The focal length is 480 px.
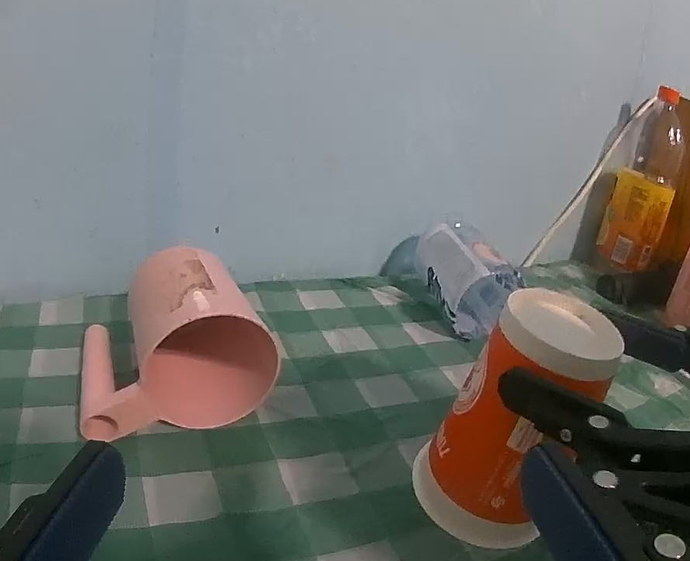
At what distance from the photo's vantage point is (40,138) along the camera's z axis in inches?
10.96

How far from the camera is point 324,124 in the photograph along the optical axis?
375 millimetres

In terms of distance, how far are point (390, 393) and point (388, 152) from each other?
0.217 m

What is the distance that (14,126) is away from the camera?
264 millimetres

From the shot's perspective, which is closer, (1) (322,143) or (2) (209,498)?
(2) (209,498)

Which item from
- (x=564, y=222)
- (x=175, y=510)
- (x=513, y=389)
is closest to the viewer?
(x=513, y=389)

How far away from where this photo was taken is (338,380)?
0.306m

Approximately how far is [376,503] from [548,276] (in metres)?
0.404

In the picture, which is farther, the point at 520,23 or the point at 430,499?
the point at 520,23

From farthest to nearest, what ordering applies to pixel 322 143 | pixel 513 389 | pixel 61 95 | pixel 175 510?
pixel 322 143, pixel 61 95, pixel 175 510, pixel 513 389

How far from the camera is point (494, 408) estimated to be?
18.5cm

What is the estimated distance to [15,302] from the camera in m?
0.318

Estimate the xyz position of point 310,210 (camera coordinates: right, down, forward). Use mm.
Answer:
(-29, -60, 407)

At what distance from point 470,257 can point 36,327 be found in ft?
1.090

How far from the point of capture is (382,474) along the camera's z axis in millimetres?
238

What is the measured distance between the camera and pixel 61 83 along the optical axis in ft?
0.881

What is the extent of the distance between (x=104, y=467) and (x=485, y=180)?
462mm

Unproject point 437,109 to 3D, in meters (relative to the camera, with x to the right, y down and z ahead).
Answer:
(0.086, -0.157, 0.414)

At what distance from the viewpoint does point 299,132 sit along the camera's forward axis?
0.370m

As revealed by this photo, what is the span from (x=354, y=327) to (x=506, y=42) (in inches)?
12.37

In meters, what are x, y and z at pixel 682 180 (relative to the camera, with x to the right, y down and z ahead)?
(0.459, -0.139, 0.519)

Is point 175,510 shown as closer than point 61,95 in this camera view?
Yes

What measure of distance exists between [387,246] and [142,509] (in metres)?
0.336
